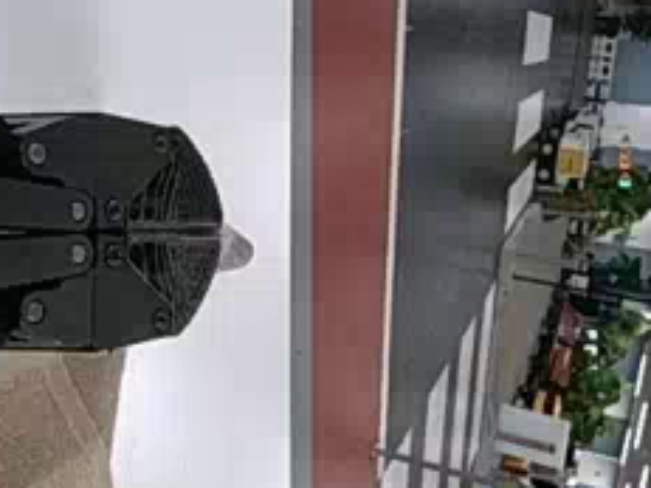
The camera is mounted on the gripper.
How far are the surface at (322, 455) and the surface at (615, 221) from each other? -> about 7.00 metres
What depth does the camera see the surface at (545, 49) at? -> about 7.42 metres
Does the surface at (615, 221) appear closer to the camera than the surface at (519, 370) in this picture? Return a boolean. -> true
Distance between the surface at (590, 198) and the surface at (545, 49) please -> about 2.31 metres
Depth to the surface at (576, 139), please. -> about 8.20 metres
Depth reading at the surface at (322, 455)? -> about 2.89 metres
